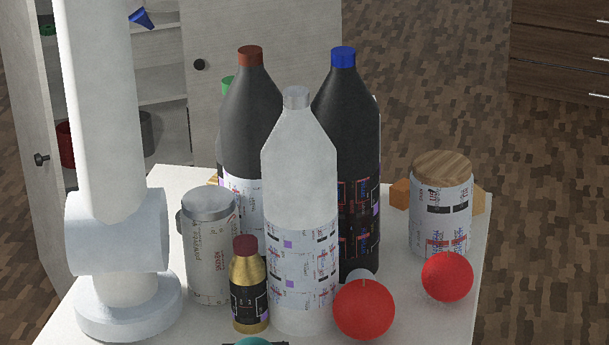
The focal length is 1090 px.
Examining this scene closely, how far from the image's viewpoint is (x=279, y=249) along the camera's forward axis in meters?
1.284

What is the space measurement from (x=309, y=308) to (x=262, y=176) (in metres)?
0.177

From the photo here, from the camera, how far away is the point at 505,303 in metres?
2.457

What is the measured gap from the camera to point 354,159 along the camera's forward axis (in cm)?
133.7

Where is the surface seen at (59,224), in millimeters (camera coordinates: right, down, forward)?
(-503, 107, 2250)

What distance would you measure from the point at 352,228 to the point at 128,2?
1.469ft

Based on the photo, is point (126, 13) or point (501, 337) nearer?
point (126, 13)

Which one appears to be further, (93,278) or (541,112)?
(541,112)

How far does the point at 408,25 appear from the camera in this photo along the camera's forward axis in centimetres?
386.9

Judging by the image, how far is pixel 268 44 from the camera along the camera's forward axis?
2.573m

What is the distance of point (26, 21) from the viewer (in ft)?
6.626

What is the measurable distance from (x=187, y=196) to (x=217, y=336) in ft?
0.578

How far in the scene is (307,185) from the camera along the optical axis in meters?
1.231

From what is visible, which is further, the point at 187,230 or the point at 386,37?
the point at 386,37

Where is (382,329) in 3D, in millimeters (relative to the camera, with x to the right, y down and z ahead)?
(93, 187, 1301)

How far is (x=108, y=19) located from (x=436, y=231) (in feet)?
1.714

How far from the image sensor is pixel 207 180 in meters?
1.601
